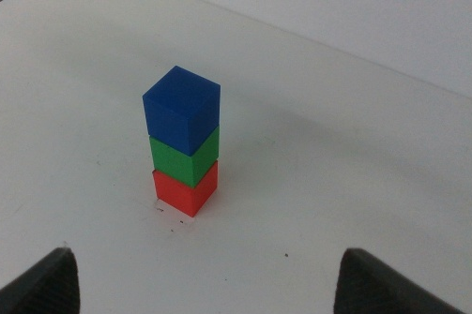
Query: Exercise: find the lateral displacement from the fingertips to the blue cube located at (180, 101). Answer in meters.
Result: Approximately 0.01m left.
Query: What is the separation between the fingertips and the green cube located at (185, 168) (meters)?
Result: 0.29m in a straight line.
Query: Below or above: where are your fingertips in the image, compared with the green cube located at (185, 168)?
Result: The fingertips appear below the green cube located at (185, 168) in the image.
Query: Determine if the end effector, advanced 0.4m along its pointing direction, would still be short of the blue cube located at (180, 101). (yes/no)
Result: No.
